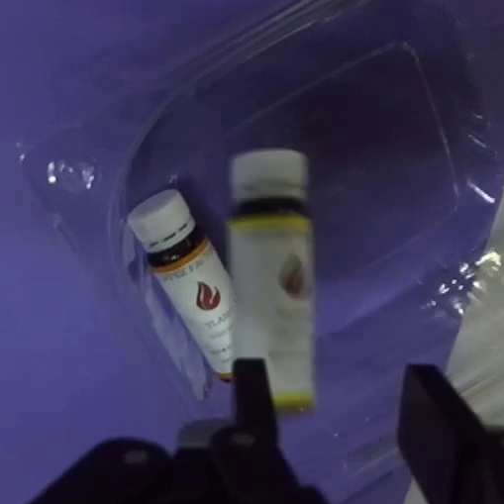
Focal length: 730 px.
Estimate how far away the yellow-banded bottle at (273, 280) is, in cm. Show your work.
True span ≈ 2.7 cm
Edge pixels: (232, 280), (313, 280)
Apparent span = 313 − 232 = 81 px
Distance from the camera = focal length × true span / apparent span = 730 × 2.7 / 81 = 24.3 cm
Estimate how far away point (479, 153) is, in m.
0.300
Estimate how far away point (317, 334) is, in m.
0.314
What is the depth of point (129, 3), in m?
0.247
